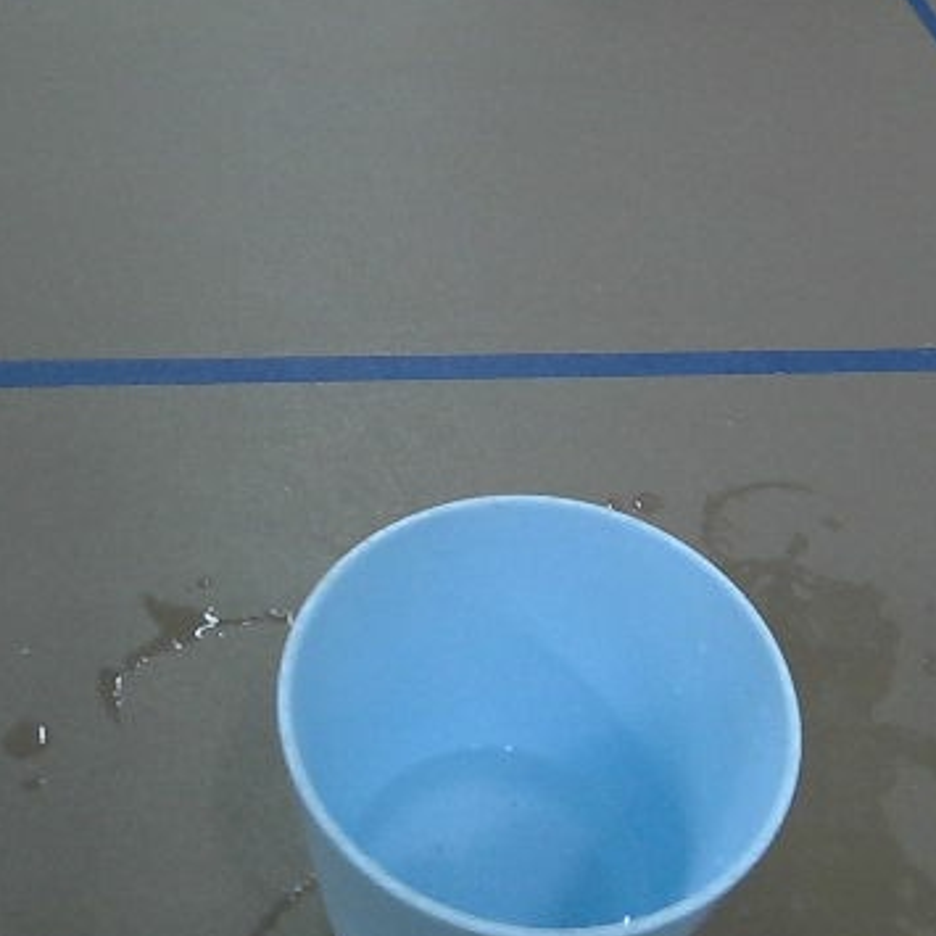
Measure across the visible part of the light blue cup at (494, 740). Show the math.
Actual span: about 7.4 cm
Endpoints: (327, 574), (687, 933)
Span in the image = sqrt((687 - 327)^2 + (933 - 574)^2) = 508 px
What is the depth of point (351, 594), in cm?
19.2
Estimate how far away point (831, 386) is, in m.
0.366
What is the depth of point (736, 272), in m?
0.396
